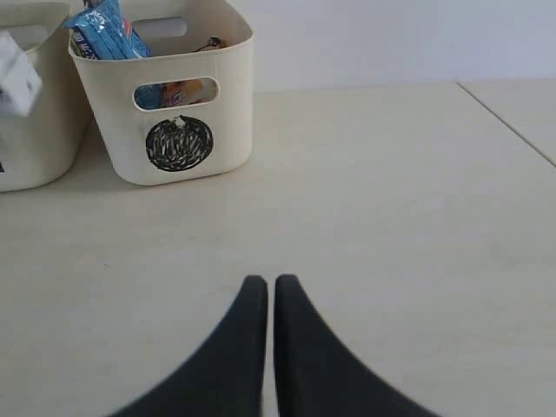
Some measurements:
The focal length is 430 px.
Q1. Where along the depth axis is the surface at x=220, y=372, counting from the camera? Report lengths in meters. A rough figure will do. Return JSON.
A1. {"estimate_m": 0.07}

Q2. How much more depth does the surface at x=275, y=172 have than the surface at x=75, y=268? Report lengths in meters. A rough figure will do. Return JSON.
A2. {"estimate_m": 0.12}

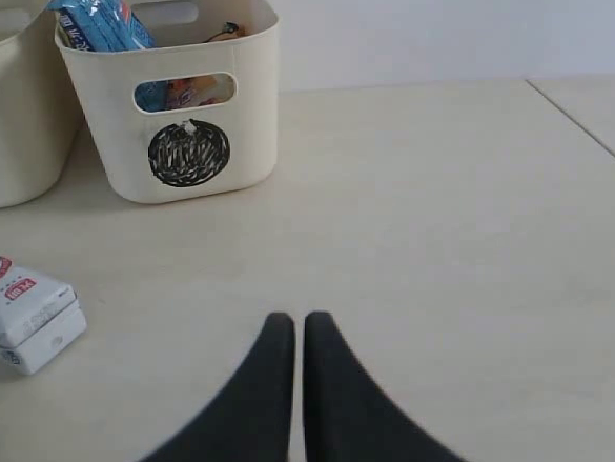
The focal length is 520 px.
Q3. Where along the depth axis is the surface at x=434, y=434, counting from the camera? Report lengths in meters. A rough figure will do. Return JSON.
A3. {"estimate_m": 0.29}

